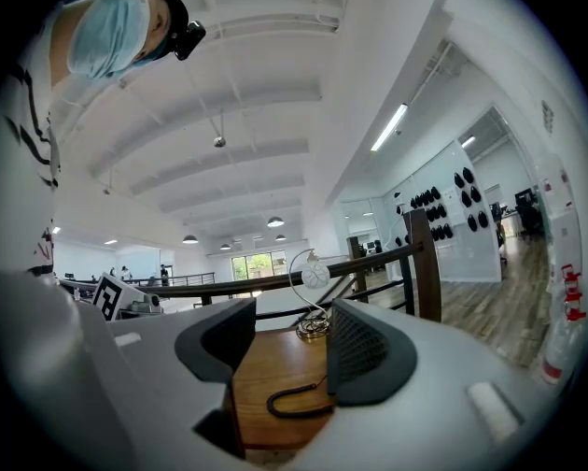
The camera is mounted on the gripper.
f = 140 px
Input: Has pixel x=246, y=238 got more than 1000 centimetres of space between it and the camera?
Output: no
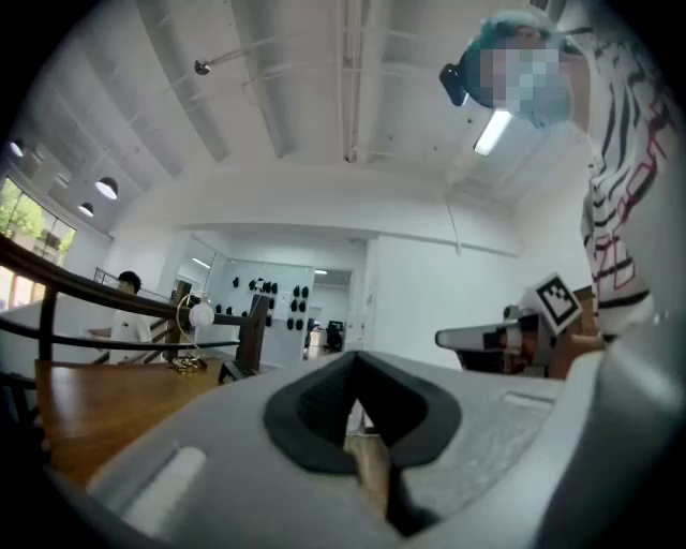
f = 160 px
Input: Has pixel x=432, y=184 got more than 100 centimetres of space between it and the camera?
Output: yes
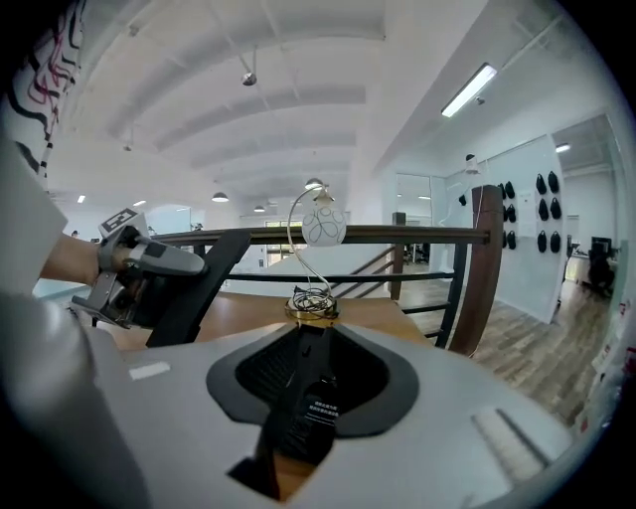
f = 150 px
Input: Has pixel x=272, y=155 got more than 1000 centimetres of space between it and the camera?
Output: no
